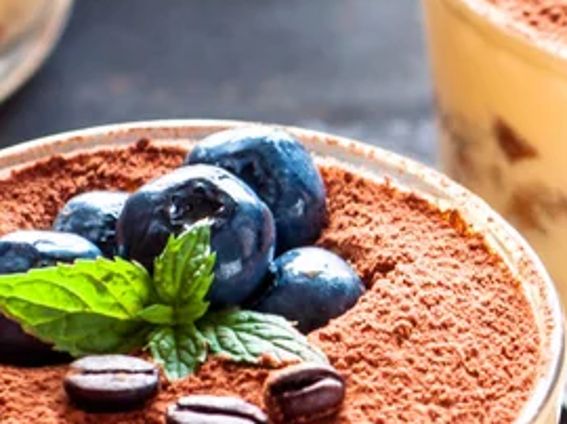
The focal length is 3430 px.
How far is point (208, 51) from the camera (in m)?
0.53
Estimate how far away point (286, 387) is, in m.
0.35
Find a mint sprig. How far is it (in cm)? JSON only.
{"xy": [148, 311], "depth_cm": 36.5}
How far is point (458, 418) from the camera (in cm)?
35.8
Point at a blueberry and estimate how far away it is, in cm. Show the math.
Position in the image: (202, 206)
Endpoints: (127, 198), (269, 255)
Apparent size = √((269 − 127)² + (255 − 198)²) = 153 px
Physical size ≈ 1.7 cm
Distance from the camera = focal length × physical size / apparent size = 3430 × 1.7 / 153 = 38.1 cm
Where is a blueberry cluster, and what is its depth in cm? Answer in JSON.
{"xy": [213, 194], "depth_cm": 36.9}
